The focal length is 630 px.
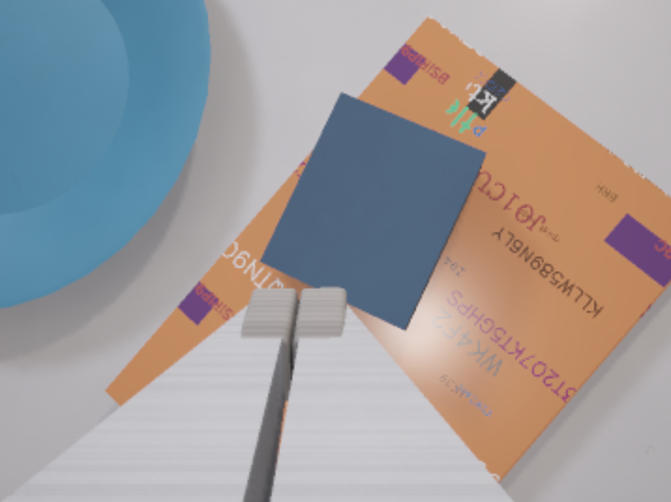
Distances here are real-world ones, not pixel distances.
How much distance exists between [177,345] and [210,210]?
2.38 inches

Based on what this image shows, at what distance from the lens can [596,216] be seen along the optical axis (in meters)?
0.239

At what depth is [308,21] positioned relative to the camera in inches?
11.03

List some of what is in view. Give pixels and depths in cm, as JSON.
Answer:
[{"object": "block", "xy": [373, 208], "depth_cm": 22.0}, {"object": "book", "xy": [505, 265], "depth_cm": 24.2}, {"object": "plate", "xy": [21, 90], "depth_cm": 29.1}]

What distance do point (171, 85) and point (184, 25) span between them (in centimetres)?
2.6

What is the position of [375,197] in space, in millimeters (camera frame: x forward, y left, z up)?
(220, -14, 19)

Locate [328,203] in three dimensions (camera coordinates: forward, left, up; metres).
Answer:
(0.223, 0.002, 0.017)

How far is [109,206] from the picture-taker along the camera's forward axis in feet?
0.877

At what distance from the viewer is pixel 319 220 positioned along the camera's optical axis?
0.222 meters

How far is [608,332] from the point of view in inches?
9.20

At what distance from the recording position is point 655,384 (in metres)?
0.242

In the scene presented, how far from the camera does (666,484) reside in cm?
23.7

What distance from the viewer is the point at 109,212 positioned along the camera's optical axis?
0.872ft
